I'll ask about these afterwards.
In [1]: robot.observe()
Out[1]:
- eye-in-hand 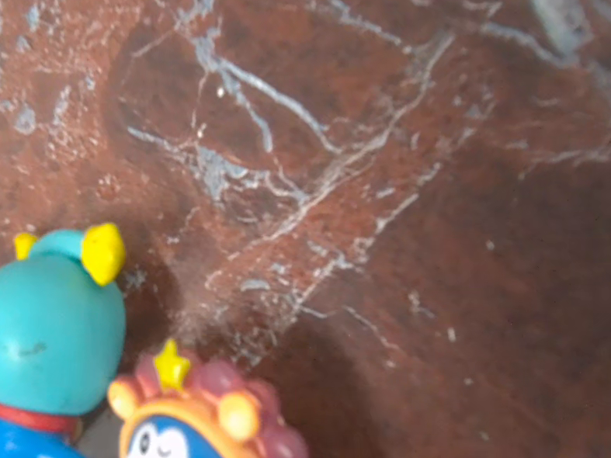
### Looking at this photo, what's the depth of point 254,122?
Along the camera's viewing axis, point 254,122 is 106 millimeters out.

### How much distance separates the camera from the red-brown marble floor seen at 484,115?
The depth of the red-brown marble floor seen at 484,115 is 103 millimeters.

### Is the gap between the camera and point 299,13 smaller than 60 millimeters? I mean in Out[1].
No

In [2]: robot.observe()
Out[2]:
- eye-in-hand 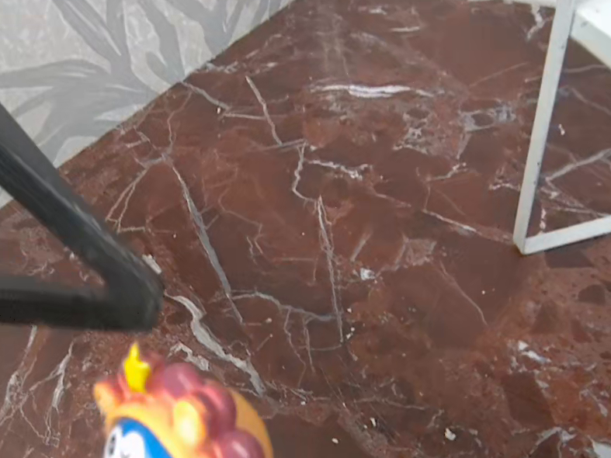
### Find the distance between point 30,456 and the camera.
The distance from the camera to point 30,456 is 339 millimeters.

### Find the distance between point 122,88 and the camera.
Point 122,88 is at a depth of 671 millimeters.

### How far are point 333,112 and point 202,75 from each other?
The real-world distance between point 333,112 and point 202,75 is approximately 199 millimeters.

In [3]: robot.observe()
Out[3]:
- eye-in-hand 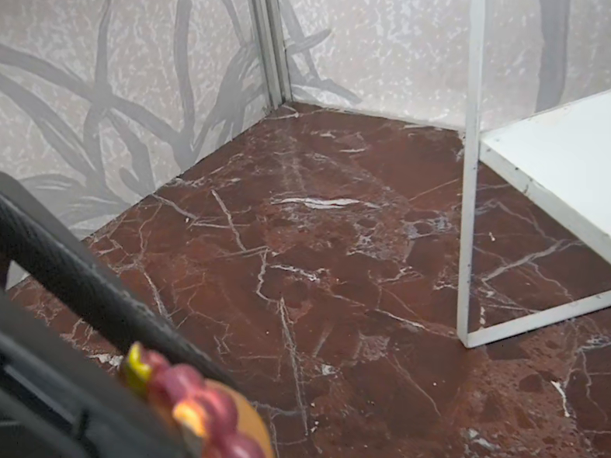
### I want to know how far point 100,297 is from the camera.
Point 100,297 is at a depth of 101 millimeters.

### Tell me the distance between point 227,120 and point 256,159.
The real-world distance between point 227,120 and point 256,159 is approximately 157 millimeters.

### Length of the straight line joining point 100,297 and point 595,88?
Point 100,297 and point 595,88 are 627 millimeters apart.

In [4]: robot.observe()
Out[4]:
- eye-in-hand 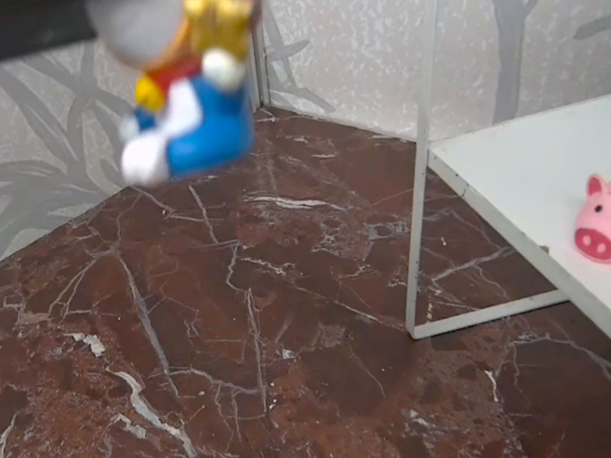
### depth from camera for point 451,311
Judging by eye, point 451,311 is 481 millimeters from the camera.

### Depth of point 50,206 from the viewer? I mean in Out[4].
The distance from the camera to point 50,206 is 691 millimeters.

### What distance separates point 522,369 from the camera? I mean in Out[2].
The camera sees point 522,369 at a depth of 344 millimeters.

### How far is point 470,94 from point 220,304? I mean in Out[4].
Point 220,304 lies at a distance from point 470,94 of about 407 millimeters.

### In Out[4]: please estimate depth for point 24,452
The estimated depth of point 24,452 from the camera is 379 millimeters.

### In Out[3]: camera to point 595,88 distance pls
Relative to the camera, point 595,88 sits at a depth of 616 millimeters.

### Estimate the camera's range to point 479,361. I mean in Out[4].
Point 479,361 sits 437 millimeters from the camera.

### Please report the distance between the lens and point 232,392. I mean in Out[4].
In camera coordinates, point 232,392 has a depth of 420 millimeters.

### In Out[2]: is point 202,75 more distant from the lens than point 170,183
Yes

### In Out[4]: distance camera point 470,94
The estimated depth of point 470,94 from the camera is 703 millimeters.

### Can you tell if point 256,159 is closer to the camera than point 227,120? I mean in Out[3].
Yes

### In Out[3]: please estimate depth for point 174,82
The range from the camera to point 174,82 is 747 millimeters.

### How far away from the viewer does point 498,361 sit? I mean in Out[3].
The camera's distance to point 498,361 comes out to 412 millimeters.

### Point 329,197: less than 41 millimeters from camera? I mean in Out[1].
No

